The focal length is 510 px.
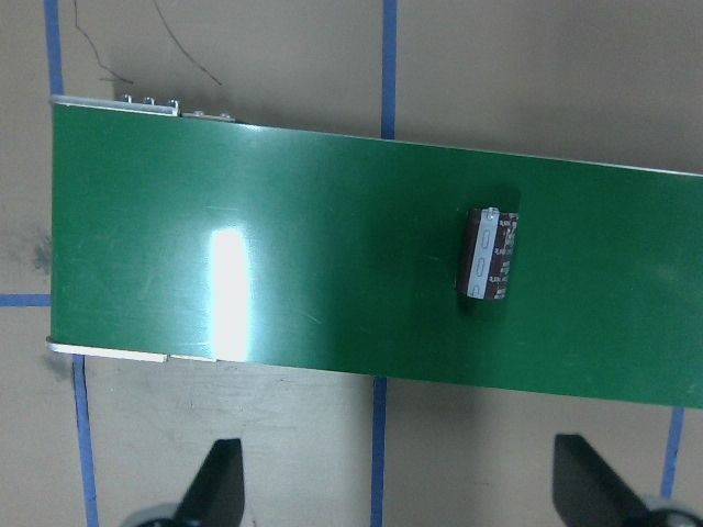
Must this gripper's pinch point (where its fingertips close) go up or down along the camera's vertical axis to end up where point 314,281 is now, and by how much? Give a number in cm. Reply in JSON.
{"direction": "up", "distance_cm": 4.6}

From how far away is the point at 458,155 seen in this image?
0.316 meters

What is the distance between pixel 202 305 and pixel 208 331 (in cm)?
1.7

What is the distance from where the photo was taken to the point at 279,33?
36.6 cm

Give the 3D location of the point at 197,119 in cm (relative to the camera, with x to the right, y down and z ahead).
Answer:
(-9.8, -8.8, 31.1)

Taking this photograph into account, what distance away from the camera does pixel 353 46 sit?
36.8 cm

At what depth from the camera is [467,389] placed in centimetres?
41.0

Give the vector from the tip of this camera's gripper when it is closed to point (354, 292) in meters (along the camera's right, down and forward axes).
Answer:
(-0.013, -0.039, 0.167)

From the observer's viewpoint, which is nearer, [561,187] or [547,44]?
[561,187]

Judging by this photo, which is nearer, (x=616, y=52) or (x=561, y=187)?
(x=561, y=187)

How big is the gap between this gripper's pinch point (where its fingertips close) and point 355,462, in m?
0.283

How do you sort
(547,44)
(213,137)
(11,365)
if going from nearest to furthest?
(213,137)
(547,44)
(11,365)

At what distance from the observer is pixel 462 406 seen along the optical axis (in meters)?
0.413

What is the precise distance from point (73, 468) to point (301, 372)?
21.1 cm

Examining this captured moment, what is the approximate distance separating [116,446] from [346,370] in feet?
0.743

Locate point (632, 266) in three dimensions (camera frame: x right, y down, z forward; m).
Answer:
(0.177, 0.002, 0.325)

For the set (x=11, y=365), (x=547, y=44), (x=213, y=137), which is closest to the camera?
(x=213, y=137)

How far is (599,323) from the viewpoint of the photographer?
12.99 inches

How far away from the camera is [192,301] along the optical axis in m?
0.328

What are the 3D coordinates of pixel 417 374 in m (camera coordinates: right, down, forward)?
(0.040, 0.074, 0.334)

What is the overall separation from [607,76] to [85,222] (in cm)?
37.5

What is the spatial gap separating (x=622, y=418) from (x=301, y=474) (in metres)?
0.268

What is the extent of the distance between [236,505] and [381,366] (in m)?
0.200

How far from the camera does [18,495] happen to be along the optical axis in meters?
0.429

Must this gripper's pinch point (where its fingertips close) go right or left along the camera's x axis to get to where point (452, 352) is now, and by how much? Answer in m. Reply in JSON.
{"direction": "right", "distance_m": 0.051}

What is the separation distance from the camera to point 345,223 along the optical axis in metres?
0.322

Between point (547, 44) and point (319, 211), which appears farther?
point (547, 44)
